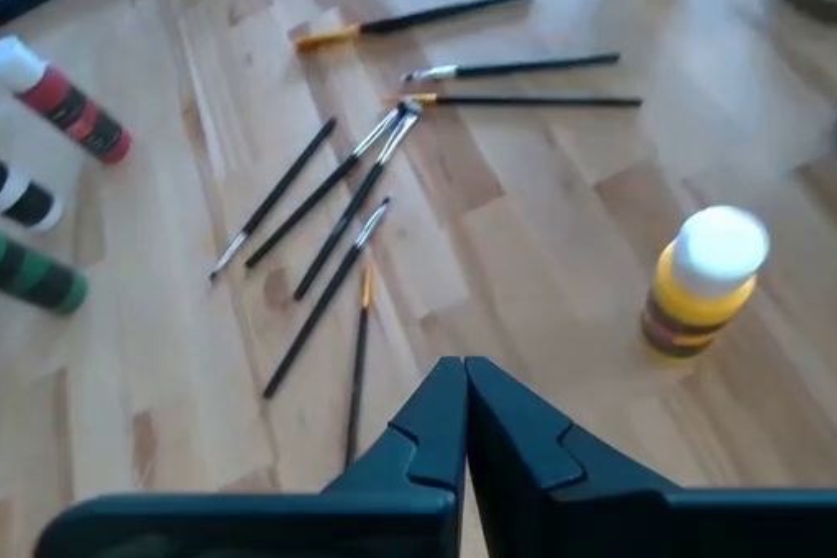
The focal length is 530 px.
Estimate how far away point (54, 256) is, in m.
0.395
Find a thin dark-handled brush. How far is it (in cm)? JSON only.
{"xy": [375, 28], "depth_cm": 39.7}
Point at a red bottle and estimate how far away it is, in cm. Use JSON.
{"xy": [40, 84], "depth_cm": 35.3}
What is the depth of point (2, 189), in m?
0.366
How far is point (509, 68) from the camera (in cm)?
35.1
